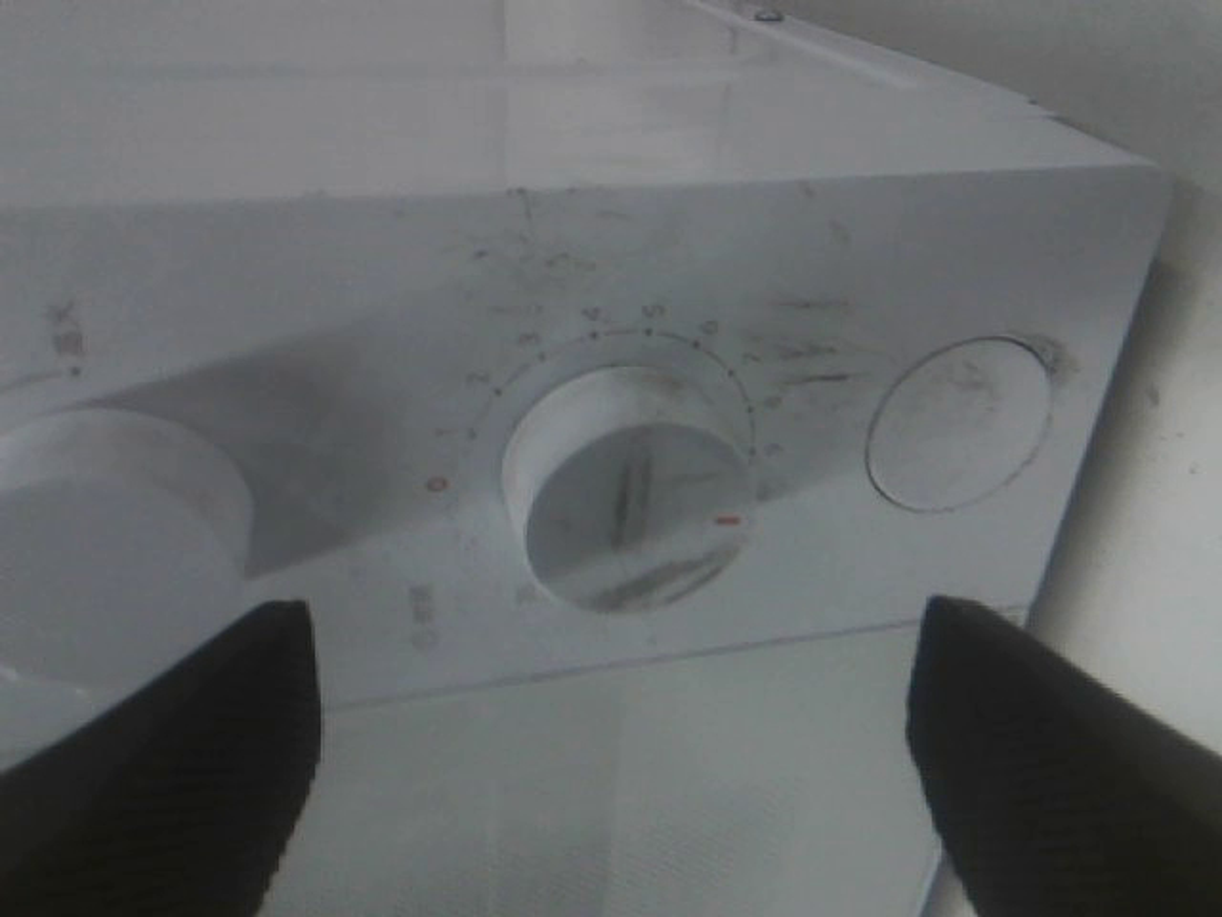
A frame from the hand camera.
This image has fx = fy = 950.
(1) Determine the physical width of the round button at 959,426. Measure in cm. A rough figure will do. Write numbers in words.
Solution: three centimetres
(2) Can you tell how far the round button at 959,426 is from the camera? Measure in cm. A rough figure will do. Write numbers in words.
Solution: seventeen centimetres
